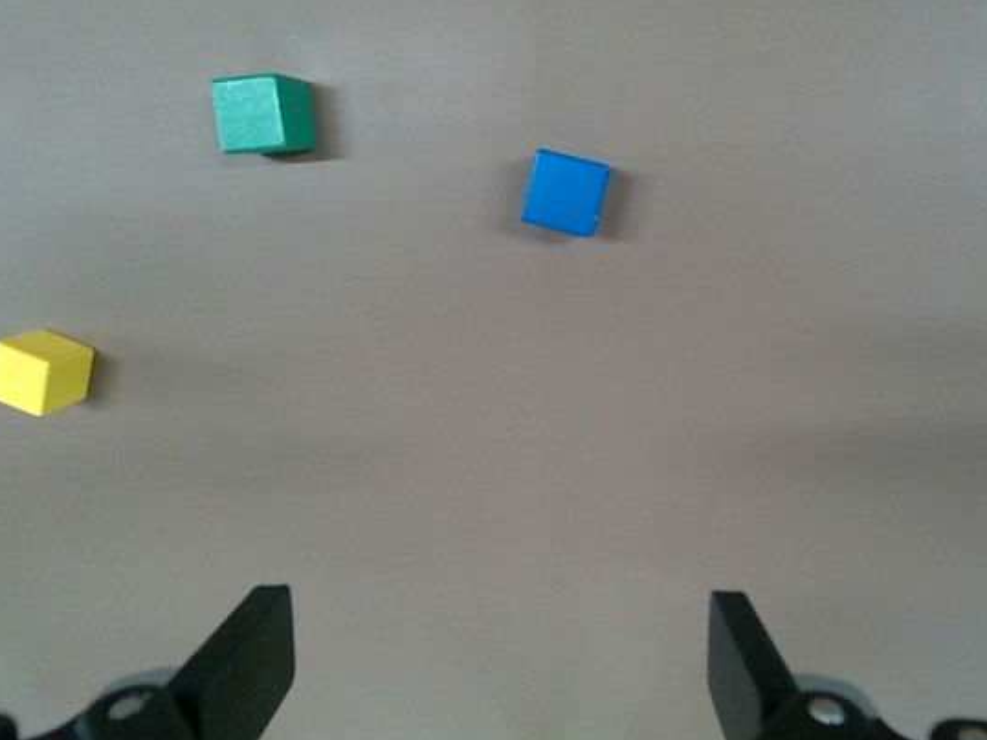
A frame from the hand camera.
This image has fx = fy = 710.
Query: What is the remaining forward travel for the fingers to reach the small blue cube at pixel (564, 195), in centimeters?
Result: Approximately 32.9 centimeters.
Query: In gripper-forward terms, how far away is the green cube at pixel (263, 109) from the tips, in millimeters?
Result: About 350 millimeters.
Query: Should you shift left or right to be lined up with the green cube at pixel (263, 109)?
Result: I'd say left.
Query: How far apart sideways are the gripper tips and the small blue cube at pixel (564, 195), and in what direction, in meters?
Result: Approximately 0.020 meters right.
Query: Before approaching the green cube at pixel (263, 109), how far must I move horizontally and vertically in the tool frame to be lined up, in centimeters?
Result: Shift 18.8 centimeters left and 18.7 centimeters up.
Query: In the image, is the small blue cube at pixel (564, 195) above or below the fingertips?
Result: In the image, the small blue cube at pixel (564, 195) is above the fingertips.
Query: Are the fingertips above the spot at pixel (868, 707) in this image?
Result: Yes.
